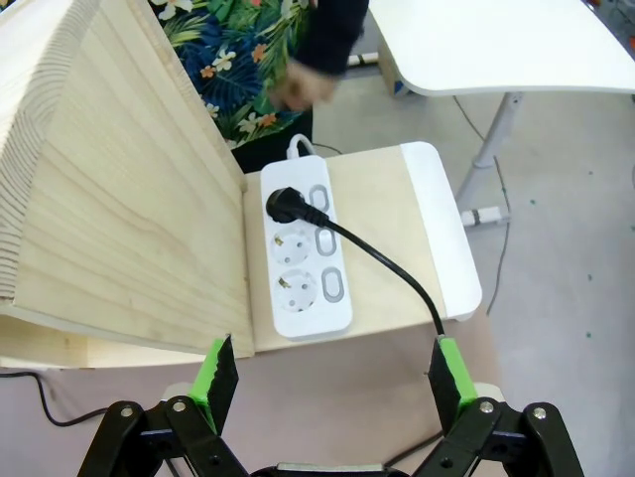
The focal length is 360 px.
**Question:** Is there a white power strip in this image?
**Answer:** yes

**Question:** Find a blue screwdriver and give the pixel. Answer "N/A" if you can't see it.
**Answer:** N/A

